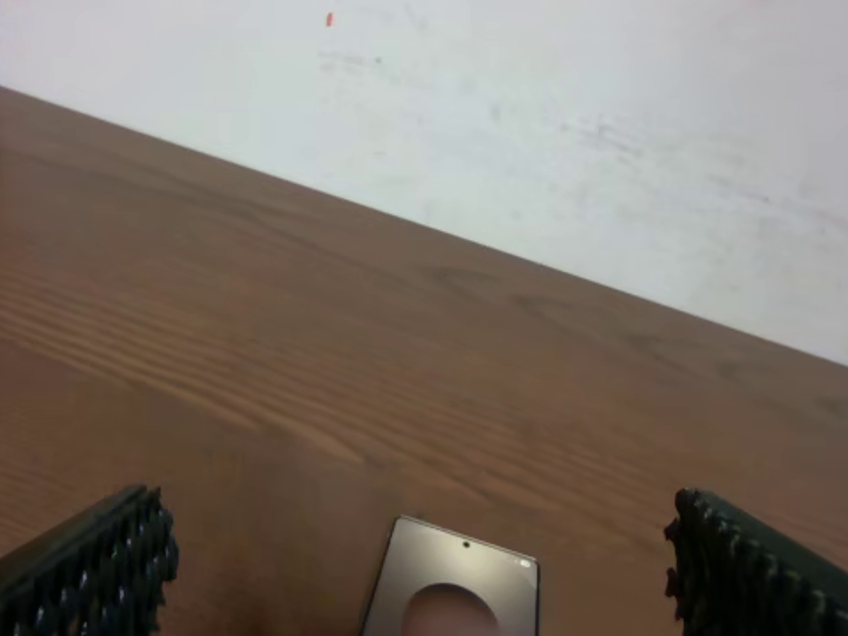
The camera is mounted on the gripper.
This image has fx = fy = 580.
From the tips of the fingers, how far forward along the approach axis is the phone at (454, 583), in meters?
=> 0.110 m.
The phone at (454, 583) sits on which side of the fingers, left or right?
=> Right.
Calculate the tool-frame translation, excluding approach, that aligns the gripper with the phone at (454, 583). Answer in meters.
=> Right by 0.011 m, down by 0.150 m.
